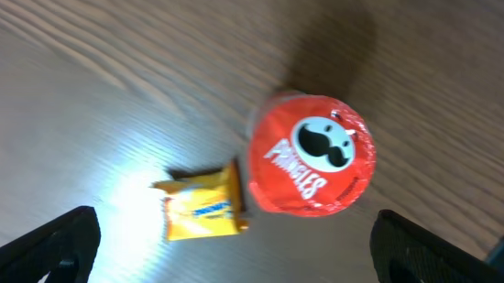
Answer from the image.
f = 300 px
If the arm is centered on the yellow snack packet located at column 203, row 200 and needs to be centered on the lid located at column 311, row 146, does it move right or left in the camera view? Right.
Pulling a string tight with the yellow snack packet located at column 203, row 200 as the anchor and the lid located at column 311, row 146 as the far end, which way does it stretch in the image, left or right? Right.
